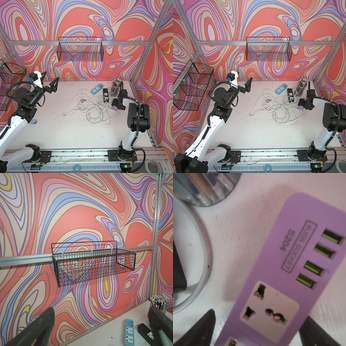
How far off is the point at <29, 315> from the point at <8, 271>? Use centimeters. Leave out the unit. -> 20.8
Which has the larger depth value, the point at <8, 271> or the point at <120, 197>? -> point at <120, 197>
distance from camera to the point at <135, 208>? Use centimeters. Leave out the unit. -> 64.9
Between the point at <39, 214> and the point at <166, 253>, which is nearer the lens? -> point at <39, 214>
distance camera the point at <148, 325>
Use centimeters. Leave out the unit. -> 57.4
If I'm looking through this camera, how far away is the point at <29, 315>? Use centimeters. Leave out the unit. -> 49.9
